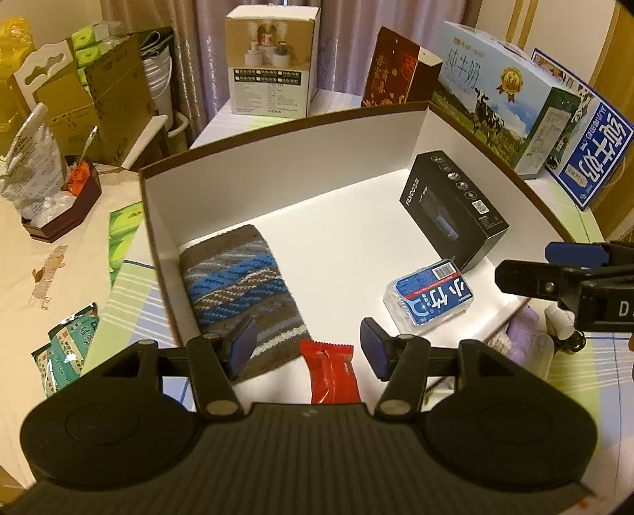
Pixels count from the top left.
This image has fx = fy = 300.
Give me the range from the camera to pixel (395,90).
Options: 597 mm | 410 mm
410 mm

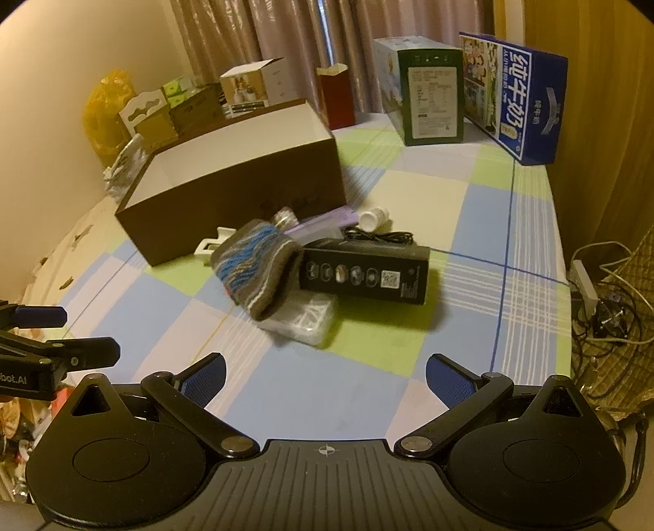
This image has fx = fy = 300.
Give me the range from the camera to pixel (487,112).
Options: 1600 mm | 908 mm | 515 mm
515 mm

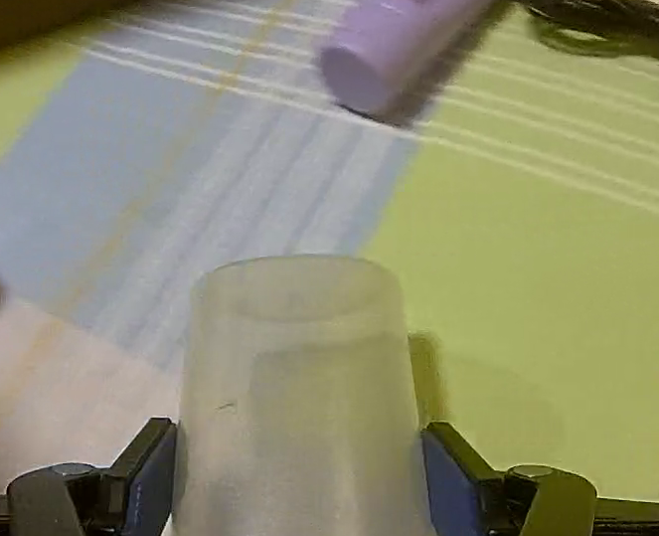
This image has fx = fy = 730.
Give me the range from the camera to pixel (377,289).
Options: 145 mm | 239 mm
145 mm

